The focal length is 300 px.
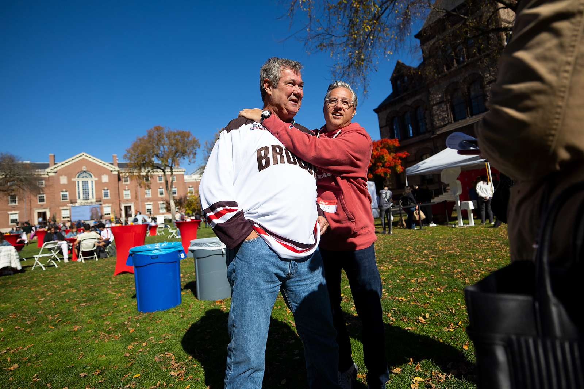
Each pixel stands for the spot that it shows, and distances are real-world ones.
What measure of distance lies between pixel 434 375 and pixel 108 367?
11.2 feet

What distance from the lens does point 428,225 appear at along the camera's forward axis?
13.6m

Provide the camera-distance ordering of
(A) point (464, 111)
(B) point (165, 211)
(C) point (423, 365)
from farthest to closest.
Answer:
(B) point (165, 211), (A) point (464, 111), (C) point (423, 365)

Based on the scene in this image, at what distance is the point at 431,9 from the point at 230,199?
10916 millimetres

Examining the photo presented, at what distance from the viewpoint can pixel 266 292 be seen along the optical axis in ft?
5.60

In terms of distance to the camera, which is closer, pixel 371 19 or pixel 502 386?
pixel 502 386

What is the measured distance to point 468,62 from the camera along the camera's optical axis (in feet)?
72.9

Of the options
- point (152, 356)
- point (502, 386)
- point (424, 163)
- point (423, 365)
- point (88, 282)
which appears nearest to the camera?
point (502, 386)

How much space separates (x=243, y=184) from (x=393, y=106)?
30.8 meters

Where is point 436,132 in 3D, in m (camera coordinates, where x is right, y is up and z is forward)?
(12.06, 5.16, 25.31)

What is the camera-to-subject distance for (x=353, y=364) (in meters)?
2.53

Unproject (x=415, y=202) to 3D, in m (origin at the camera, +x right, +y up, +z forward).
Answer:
(5.15, -0.33, 12.69)

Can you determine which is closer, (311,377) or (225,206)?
(225,206)

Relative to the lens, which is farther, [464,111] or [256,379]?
[464,111]

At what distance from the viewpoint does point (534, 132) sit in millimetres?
716

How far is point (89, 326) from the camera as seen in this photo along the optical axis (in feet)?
15.5

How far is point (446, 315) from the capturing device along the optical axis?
3.81 meters

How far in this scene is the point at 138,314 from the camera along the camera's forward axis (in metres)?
5.05

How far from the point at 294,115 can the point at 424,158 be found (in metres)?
27.6

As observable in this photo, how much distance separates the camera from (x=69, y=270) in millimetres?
10102

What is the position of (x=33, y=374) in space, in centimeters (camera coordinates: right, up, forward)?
(-285, -199, 335)

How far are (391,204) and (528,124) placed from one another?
12.4 m

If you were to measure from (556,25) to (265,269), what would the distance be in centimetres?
147
